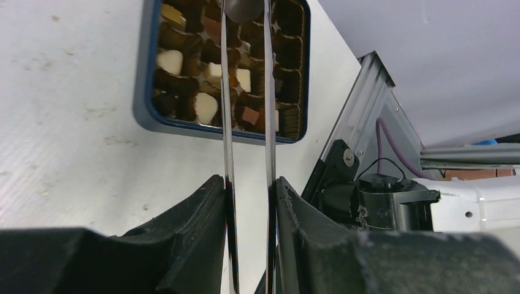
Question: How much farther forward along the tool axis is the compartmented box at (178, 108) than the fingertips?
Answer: ~12.6 cm

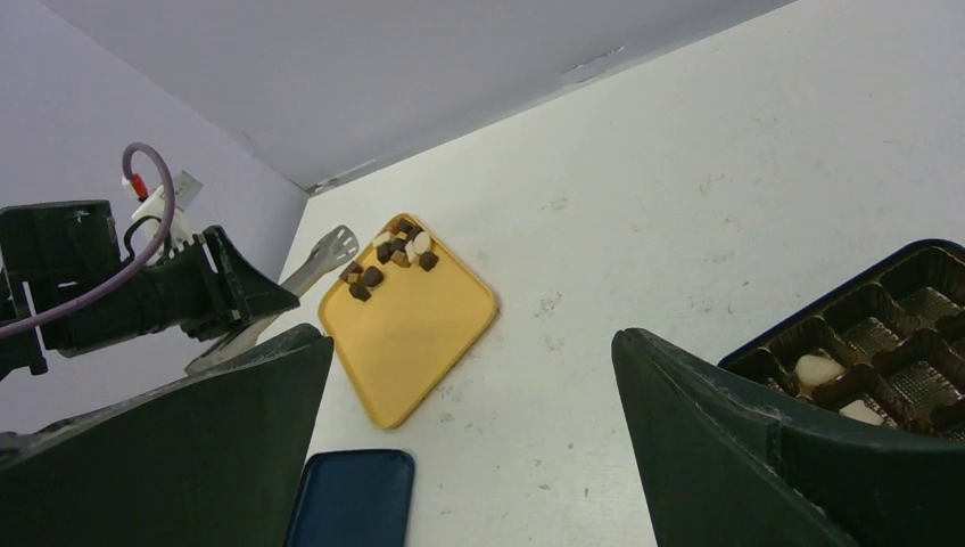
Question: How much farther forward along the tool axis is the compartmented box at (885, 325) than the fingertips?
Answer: ~12.3 cm

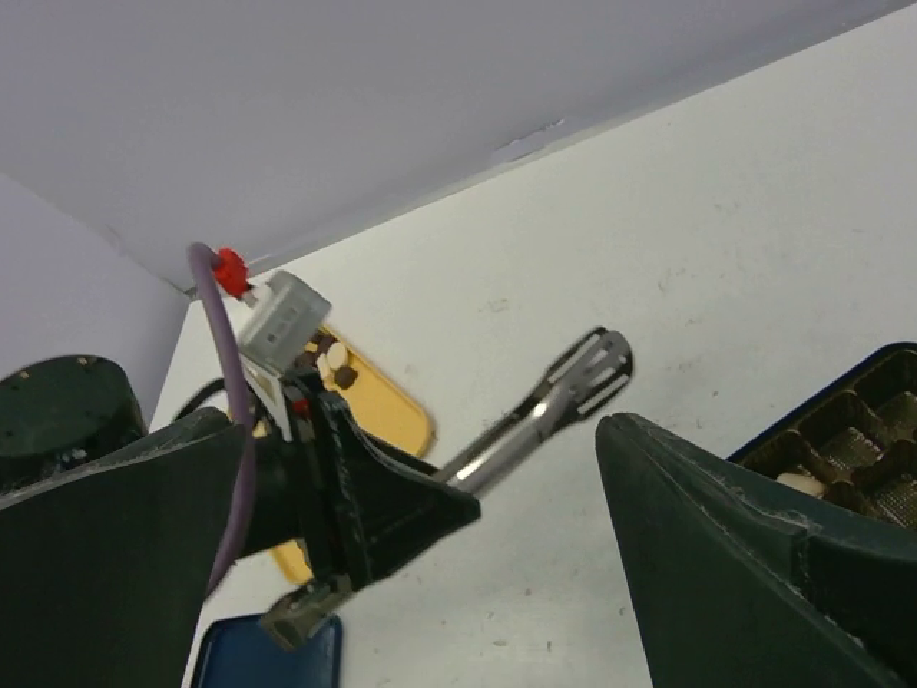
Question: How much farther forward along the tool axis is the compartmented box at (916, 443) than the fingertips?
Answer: ~11.4 cm

